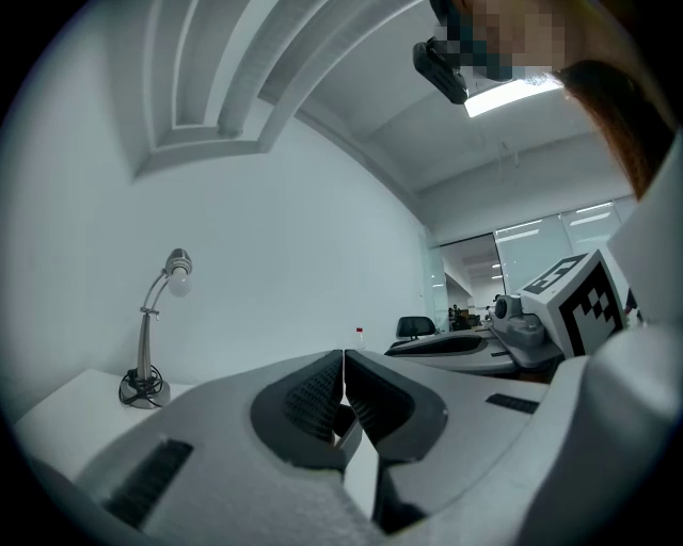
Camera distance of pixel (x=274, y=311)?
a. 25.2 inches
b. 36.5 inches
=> a
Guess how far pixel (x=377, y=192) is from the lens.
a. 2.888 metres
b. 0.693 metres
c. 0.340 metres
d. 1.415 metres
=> d
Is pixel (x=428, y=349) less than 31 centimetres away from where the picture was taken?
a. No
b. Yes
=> b
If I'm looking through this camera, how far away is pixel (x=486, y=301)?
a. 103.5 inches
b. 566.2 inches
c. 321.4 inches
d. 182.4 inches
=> d
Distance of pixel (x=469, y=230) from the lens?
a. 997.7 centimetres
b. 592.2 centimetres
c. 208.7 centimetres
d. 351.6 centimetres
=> c
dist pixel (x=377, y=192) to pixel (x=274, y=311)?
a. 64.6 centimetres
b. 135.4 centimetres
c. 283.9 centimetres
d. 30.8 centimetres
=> b
